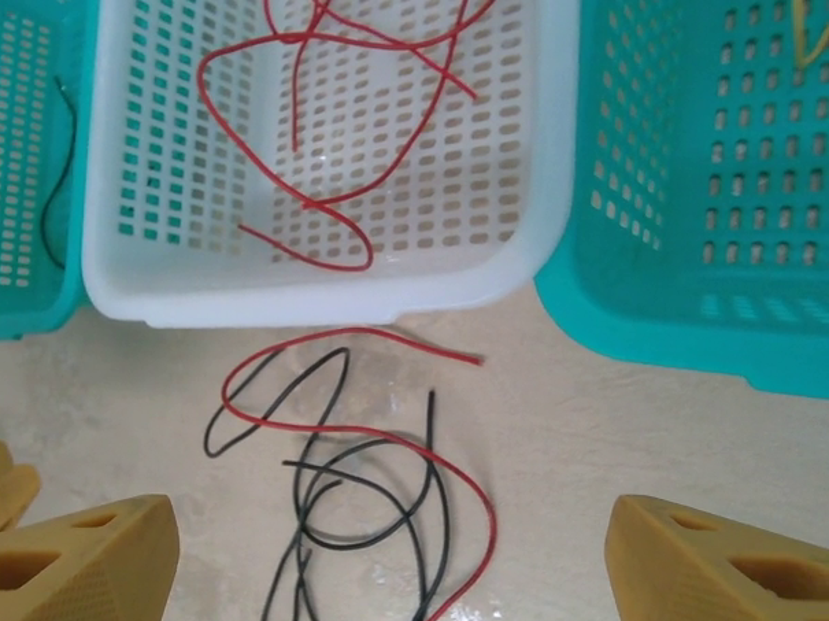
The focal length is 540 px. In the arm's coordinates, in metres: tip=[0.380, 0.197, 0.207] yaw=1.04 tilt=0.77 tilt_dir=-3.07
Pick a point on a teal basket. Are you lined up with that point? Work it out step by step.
Teal basket: pixel (689, 261)
Going straight down, the gripper lands at: (586, 445)
Gap right in the picture ~ 0.050 m
Gap up in the picture ~ 0.084 m
Picture right, in the arm's axes = (cos(yaw), sin(yaw)) = (cos(1.04), sin(1.04)) = (0.506, 0.862)
Picture up, in the arm's axes = (-sin(yaw), cos(yaw)) = (-0.862, 0.506)
Move = gap right * picture right + gap up * picture up = 0.050 * (0.506, 0.862) + 0.084 * (-0.862, 0.506) = (-0.047, 0.086) m
New position = tip + move = (0.380, 0.197) + (-0.047, 0.086) = (0.333, 0.283) m
Distance to move = sqrt((-0.047)**2 + 0.086**2) = 0.098 m
Lined up (within 0.02 m)? 0.098 >= 0.02, so no
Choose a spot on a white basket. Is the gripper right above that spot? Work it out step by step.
White basket: pixel (467, 218)
Going straight down, the gripper lands at: (586, 445)
Gap right in the picture ~ -0.053 m
Gap up in the picture ~ 0.118 m
Picture right, in the arm's axes = (cos(yaw), sin(yaw)) = (cos(1.04), sin(1.04)) = (0.506, 0.862)
Picture up, in the arm's axes = (-sin(yaw), cos(yaw)) = (-0.862, 0.506)
Move = gap right * picture right + gap up * picture up = -0.053 * (0.506, 0.862) + 0.118 * (-0.862, 0.506) = (-0.129, 0.014) m
New position = tip + move = (0.380, 0.197) + (-0.129, 0.014) = (0.251, 0.211) m
Distance to move = sqrt((-0.129)**2 + 0.014**2) = 0.130 m
Lined up (within 0.02 m)? 0.130 >= 0.02, so no
